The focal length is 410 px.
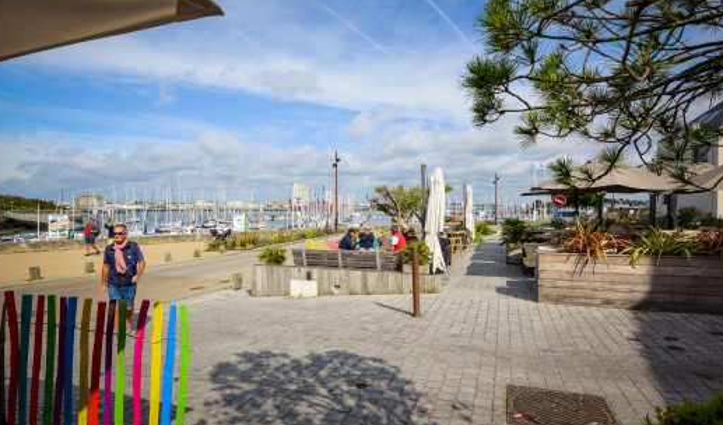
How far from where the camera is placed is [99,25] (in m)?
2.20

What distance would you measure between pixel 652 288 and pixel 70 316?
8.61m

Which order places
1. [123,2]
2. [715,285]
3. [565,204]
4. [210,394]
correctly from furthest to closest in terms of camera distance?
1. [565,204]
2. [715,285]
3. [210,394]
4. [123,2]

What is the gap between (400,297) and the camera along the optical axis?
9.14m

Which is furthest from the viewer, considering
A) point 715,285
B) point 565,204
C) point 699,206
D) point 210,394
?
point 699,206

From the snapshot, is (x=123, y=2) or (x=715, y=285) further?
(x=715, y=285)

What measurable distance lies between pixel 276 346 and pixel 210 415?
211 cm

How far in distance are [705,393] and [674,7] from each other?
363 centimetres

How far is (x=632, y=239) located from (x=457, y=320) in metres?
4.47

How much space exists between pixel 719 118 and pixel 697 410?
258cm

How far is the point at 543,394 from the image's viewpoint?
13.7ft

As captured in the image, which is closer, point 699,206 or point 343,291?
point 343,291

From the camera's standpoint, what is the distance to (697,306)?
23.8 feet

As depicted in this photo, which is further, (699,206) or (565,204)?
(699,206)

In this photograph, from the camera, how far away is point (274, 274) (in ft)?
32.8

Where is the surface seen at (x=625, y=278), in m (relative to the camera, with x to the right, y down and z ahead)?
(4.79, 1.21, 7.59)

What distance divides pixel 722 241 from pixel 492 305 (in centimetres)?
399

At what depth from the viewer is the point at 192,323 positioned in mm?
7318

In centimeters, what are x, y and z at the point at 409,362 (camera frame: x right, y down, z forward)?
(59, 188, 511)

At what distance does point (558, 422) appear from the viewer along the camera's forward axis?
363cm

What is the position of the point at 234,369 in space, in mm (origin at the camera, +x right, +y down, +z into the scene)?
(-1572, 1940, 4945)

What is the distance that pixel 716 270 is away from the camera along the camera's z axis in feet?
23.5

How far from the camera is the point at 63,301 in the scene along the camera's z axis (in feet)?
8.91
